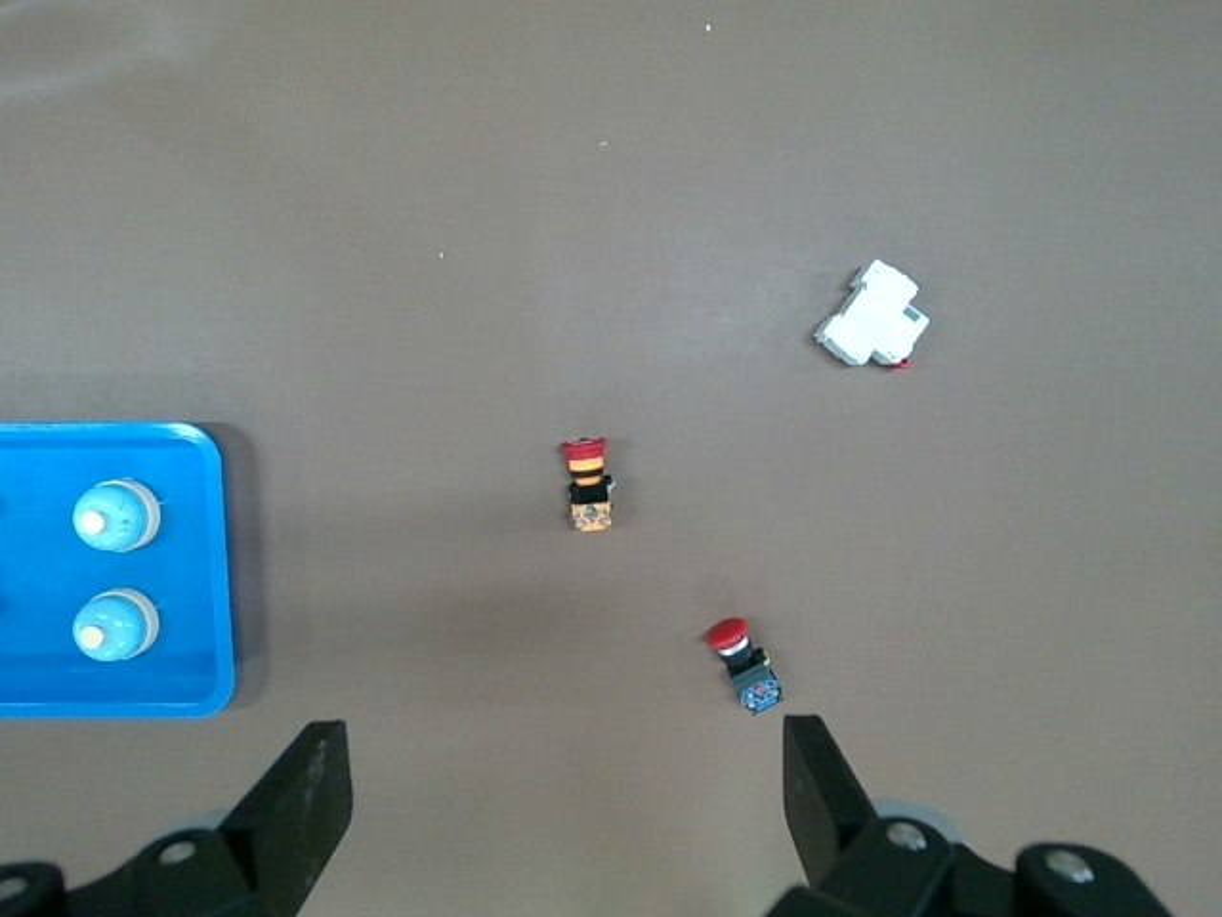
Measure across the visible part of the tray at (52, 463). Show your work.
Real size ≈ 26.1 cm
Edges: (117, 423), (117, 715)
Size in pixels = 715 - 423 = 292 px
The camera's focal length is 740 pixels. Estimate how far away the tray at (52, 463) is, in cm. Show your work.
Depth = focal length * real size / size in pixels = 740 * 26.1 / 292 = 66.1 cm
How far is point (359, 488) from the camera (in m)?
0.658
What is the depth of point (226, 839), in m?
0.109
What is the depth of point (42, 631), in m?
0.676
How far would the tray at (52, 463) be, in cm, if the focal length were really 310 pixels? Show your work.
Depth = focal length * real size / size in pixels = 310 * 26.1 / 292 = 27.7 cm
